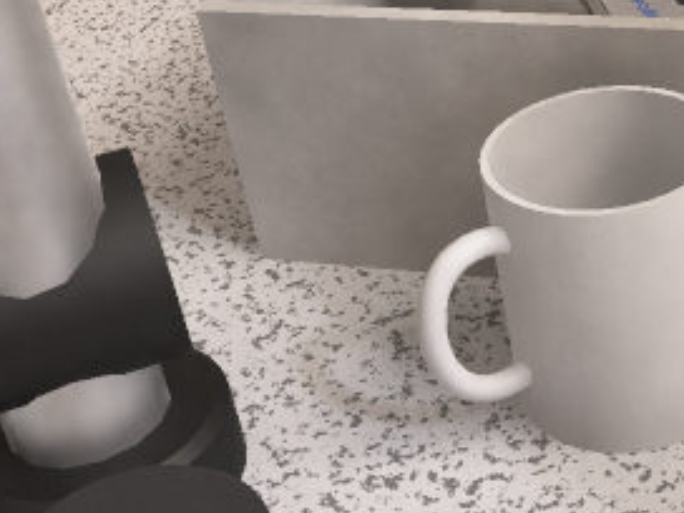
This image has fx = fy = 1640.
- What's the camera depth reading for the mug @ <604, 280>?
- 0.537 m
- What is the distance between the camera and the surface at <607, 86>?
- 0.592 m
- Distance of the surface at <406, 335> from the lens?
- 0.664 m
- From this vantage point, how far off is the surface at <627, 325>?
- 0.547 m
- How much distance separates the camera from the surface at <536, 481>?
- 0.577 m
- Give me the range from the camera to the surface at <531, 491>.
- 0.573 m
